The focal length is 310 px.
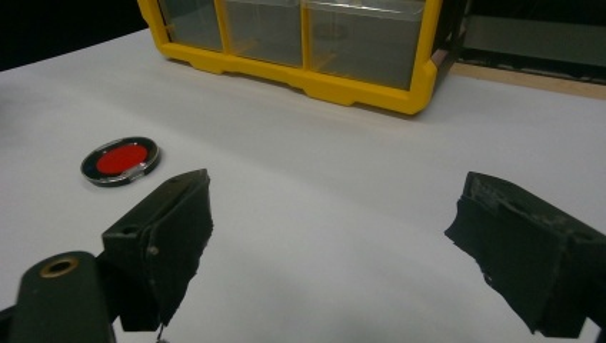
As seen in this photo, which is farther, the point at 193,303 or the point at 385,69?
the point at 385,69

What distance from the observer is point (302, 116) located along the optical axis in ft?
1.051

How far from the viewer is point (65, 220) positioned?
0.222 meters

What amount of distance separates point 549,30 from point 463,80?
1.092 m

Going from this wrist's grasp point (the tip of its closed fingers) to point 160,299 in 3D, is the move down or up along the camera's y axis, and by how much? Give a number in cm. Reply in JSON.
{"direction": "down", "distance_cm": 2.2}

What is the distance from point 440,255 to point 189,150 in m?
0.221

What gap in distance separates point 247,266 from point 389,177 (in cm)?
12.5

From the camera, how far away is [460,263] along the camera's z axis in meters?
0.181

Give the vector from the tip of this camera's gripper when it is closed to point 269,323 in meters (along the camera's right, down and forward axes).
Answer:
(-0.026, 0.072, 0.048)

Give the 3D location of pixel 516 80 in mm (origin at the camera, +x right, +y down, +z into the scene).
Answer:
(249, -105, 359)

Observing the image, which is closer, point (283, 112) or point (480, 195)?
point (480, 195)

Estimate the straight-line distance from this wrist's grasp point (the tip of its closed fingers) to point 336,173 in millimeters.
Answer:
137

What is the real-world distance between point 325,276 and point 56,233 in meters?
0.187

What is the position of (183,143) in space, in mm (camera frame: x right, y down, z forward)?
(-112, -26, 292)

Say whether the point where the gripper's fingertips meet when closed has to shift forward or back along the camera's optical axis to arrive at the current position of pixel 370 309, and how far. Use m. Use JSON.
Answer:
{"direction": "forward", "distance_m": 0.051}

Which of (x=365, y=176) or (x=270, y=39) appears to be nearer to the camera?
(x=365, y=176)

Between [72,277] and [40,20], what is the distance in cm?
84.9

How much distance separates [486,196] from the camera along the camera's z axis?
80 millimetres

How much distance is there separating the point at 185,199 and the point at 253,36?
330 mm

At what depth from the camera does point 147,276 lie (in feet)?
0.211

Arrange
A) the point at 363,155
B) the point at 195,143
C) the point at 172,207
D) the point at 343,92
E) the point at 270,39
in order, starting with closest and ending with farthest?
the point at 172,207 → the point at 363,155 → the point at 195,143 → the point at 343,92 → the point at 270,39

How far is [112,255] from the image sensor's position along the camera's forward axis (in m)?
0.063

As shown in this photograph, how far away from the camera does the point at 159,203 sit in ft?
0.240

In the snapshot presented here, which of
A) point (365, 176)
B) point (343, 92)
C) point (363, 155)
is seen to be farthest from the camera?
point (343, 92)

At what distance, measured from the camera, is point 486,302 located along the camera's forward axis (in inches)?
6.40

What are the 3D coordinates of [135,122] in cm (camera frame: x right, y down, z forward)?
(-17.8, -5.2, 32.8)

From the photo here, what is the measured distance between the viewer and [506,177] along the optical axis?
0.234 meters
